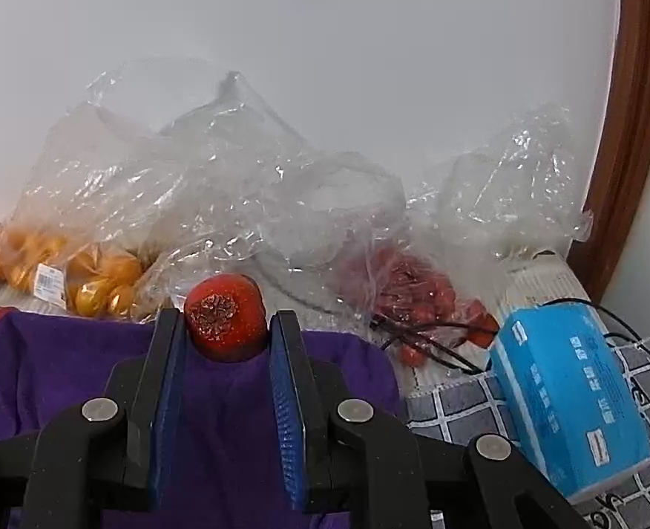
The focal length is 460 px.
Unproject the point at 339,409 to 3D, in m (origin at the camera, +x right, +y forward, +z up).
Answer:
(0.003, 0.081, -0.026)

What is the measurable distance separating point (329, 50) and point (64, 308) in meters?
0.365

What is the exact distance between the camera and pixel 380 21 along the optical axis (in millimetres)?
389

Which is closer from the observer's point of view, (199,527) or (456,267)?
(199,527)

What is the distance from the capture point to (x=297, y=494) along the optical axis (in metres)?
0.071

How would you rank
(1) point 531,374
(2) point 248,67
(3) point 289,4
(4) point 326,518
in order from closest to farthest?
1. (4) point 326,518
2. (1) point 531,374
3. (3) point 289,4
4. (2) point 248,67

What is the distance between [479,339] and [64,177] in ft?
1.369

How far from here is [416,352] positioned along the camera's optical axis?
380 mm

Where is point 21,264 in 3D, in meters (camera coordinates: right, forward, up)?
(-0.331, 0.426, -0.008)

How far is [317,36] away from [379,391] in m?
0.314

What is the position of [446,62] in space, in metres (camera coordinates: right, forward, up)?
(0.129, 0.416, 0.194)

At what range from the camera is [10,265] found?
42.7 centimetres

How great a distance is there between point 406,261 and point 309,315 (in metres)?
0.114

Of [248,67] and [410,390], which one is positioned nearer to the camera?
[410,390]

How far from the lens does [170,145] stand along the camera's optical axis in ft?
1.306

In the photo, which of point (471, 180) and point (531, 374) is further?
point (471, 180)

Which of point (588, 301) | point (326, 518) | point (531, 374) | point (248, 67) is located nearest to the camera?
point (326, 518)

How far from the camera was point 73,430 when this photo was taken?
0.212 feet

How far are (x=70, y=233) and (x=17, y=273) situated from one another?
3.65 inches

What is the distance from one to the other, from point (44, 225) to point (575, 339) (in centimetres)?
49.3

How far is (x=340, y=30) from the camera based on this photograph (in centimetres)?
39.2

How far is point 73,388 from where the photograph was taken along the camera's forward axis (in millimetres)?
335

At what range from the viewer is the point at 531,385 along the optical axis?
0.977ft
